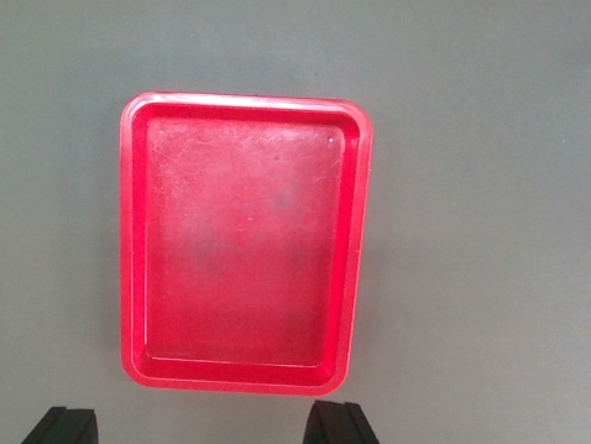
How far back from the lens is the red tray? Answer in a sentence. It's about 0.539 m away.
Looking at the picture, what's the actual width of the red tray? Answer in a sentence. It's about 0.264 m across.
